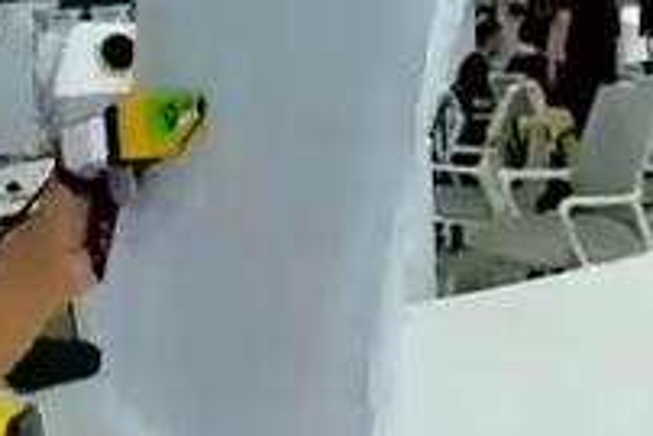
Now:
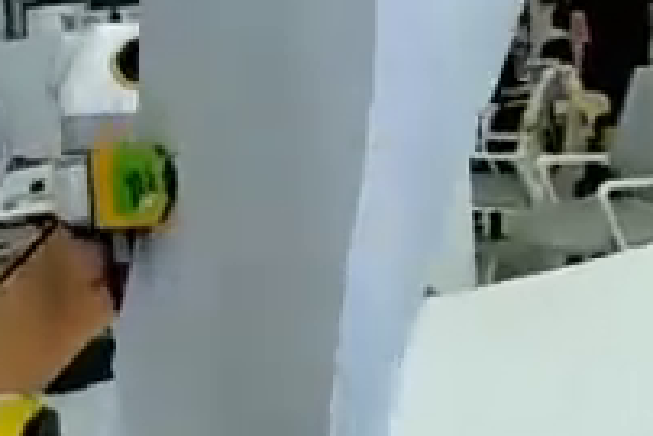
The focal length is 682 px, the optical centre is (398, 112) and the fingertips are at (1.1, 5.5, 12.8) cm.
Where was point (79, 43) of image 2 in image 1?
[60, 37]
